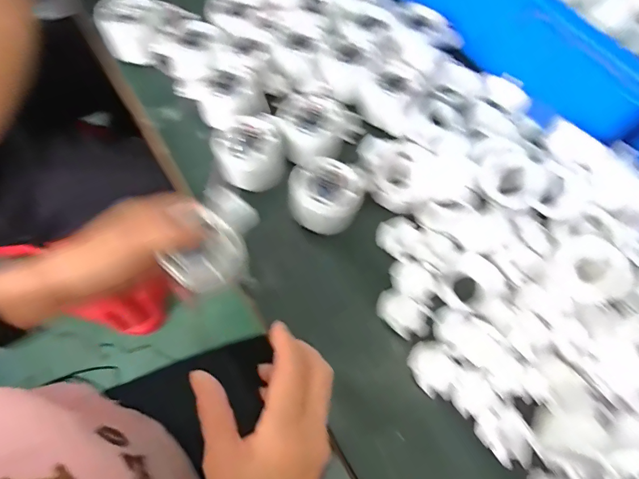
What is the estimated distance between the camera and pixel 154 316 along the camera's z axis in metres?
1.015

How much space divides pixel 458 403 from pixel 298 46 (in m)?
0.408

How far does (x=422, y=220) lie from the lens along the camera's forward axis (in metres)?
0.413

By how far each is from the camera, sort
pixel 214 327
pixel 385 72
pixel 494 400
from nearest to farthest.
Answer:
1. pixel 494 400
2. pixel 385 72
3. pixel 214 327

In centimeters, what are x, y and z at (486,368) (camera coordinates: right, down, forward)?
(14.8, 11.4, 36.0)

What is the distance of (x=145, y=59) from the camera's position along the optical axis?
480mm

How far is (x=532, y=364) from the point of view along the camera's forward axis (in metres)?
0.350

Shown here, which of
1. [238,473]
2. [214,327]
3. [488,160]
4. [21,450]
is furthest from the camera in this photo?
[214,327]

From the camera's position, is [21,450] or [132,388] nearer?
[21,450]

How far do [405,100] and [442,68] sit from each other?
71 mm

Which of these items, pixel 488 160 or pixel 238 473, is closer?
pixel 238 473

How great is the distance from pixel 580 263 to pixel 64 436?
402 millimetres

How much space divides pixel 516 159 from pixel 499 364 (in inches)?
7.76

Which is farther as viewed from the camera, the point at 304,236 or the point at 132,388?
the point at 132,388

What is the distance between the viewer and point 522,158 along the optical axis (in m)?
0.399

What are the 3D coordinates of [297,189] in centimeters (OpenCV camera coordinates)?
(-2.0, -4.7, 37.6)

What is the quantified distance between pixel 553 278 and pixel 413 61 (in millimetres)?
281

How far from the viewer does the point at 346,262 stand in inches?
17.52

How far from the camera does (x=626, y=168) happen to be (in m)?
0.381

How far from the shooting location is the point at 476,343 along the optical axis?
36.7 cm

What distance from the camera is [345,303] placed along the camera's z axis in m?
0.450

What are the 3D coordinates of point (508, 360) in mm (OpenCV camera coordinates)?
(166, 106, 356)

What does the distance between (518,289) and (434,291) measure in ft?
0.257
